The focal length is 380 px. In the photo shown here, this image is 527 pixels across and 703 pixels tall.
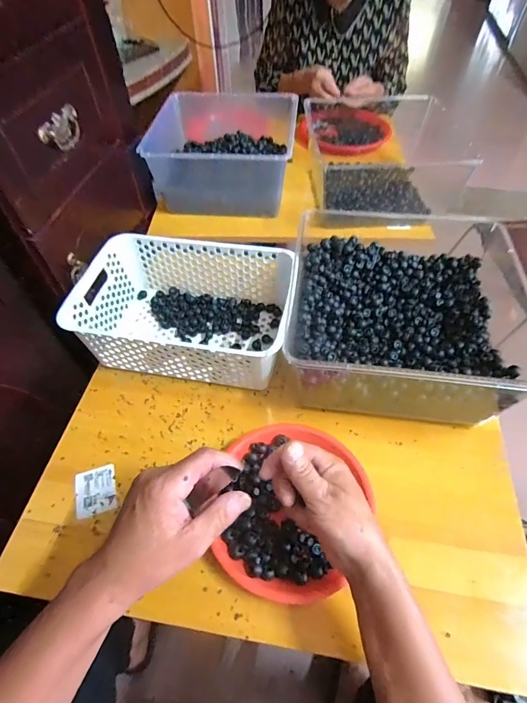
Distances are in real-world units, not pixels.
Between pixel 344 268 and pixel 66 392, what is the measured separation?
539mm

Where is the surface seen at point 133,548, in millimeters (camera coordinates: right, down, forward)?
(-101, 153, 292)

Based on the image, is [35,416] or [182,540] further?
[35,416]

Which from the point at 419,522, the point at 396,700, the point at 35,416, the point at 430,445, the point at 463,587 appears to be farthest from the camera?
the point at 35,416

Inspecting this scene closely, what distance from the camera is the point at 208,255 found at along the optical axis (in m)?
0.61

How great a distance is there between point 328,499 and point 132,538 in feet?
0.53

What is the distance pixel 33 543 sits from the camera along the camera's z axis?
1.479 ft

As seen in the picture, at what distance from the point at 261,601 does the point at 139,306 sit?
48.3 centimetres

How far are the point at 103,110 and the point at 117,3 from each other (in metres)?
0.96

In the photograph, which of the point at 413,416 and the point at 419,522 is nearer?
the point at 419,522

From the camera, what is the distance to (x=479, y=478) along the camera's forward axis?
477 millimetres

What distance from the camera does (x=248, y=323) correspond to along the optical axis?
2.059 feet

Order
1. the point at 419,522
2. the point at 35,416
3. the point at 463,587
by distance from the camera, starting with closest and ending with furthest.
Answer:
the point at 463,587
the point at 419,522
the point at 35,416

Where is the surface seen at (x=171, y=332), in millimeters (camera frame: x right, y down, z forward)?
(-153, -31, 626)

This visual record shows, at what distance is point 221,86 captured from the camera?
1625mm

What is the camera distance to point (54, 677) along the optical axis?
280mm

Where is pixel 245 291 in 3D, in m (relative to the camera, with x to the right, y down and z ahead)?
(-0.030, -0.102, 0.642)

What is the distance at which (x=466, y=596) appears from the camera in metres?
0.40

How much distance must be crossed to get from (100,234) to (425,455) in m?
0.63

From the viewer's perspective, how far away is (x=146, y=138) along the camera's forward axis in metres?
0.77

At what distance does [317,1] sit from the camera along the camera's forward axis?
1.02 m

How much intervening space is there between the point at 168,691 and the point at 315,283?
0.82 meters

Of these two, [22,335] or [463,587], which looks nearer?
[463,587]
